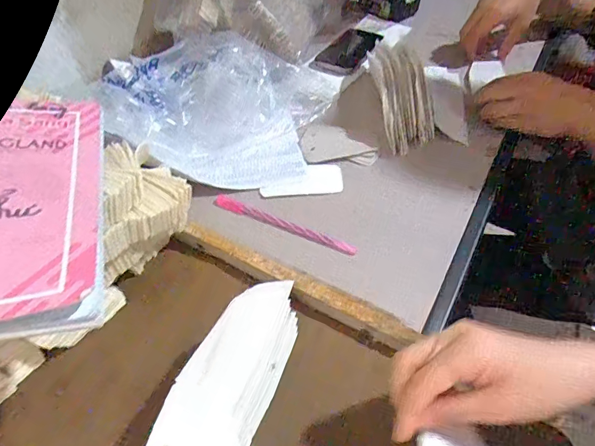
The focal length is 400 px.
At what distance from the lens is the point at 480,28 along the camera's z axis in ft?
2.301

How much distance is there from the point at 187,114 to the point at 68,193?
0.881 ft

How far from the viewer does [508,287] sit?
697 mm

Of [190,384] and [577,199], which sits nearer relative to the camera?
[190,384]

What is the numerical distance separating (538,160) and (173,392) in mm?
516

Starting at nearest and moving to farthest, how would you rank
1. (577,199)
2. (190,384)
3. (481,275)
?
(190,384)
(577,199)
(481,275)

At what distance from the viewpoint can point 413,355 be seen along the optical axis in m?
0.281

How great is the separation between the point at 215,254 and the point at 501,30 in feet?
2.221

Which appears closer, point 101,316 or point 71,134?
point 101,316

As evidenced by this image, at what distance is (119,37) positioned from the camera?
61.4cm

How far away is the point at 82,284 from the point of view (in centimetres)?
25.3

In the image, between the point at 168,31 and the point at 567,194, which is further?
the point at 168,31

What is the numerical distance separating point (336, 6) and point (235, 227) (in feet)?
1.998

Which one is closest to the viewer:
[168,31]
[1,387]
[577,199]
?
[1,387]

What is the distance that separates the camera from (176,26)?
62.2 cm

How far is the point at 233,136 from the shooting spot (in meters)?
0.553

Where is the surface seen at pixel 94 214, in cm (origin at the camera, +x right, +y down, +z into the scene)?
(-15.8, -0.7, 30.9)

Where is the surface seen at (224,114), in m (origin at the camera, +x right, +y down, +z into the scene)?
(-0.102, -0.152, 0.559)

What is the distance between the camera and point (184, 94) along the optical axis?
55.5 centimetres

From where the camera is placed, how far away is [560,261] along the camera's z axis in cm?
63.1

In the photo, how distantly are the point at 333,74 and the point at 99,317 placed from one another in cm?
54.8

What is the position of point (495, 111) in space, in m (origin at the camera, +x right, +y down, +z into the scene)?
(0.271, -0.152, 0.546)

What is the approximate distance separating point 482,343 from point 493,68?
23.39 inches
